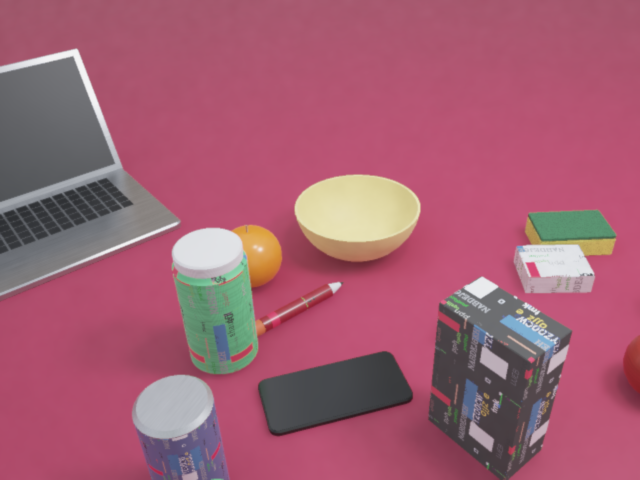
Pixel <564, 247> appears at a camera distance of 82.8 cm.
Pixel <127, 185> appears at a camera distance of 103.8 cm.
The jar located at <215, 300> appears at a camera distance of 63.6 cm.
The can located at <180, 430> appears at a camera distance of 49.4 cm.
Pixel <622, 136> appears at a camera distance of 114.3 cm.
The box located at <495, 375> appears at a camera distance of 52.9 cm.
